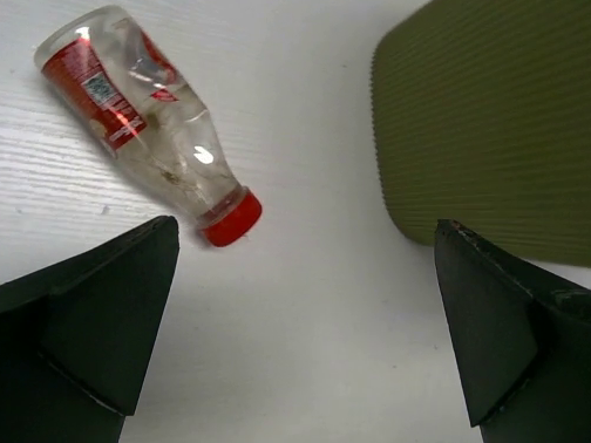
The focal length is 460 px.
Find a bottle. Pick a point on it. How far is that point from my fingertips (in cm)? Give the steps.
Where the fingertips would meet: pixel (304, 228), depth ≈ 14.9 cm
Bottle: pixel (142, 120), depth ≈ 25.0 cm
Forward = object depth - fingertip depth = 25.0 - 14.9 = 10.1 cm
Right of the fingertips ≈ -9.2 cm
Down from the fingertips ≈ -4.8 cm
Total distance = sqrt(forward^2 + right^2 + down^2) = sqrt(10.1^2 + (-9.2)^2 + (-4.8)^2) = 14.5 cm
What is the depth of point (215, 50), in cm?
31.9
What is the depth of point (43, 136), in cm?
26.3
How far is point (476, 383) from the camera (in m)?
0.11
